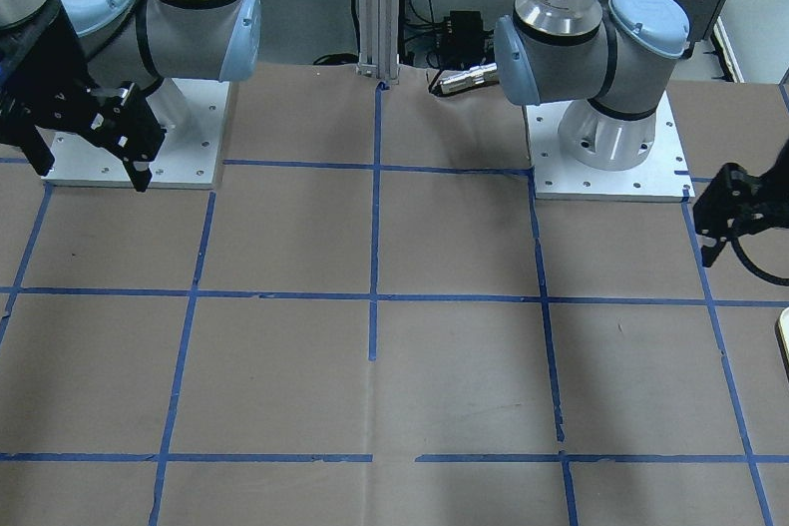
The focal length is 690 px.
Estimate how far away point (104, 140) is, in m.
0.553
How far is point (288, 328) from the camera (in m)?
0.941
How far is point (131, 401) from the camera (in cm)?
87.3
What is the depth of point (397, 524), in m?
0.814
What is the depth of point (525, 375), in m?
0.919
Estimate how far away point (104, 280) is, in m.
0.960
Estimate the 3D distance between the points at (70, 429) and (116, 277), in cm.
22.6
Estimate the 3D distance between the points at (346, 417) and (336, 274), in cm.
22.5
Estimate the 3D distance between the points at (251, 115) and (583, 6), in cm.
55.6
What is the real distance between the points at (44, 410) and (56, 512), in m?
0.137
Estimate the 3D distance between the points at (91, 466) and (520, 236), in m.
0.657
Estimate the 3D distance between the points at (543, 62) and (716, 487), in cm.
58.8
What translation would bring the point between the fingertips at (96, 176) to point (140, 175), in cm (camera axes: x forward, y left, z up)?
-2.6, -5.0, -0.6
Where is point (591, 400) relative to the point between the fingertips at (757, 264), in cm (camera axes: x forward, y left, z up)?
27.7, 8.4, -14.1
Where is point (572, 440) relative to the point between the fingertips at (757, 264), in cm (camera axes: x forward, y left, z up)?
24.4, 11.7, -18.9
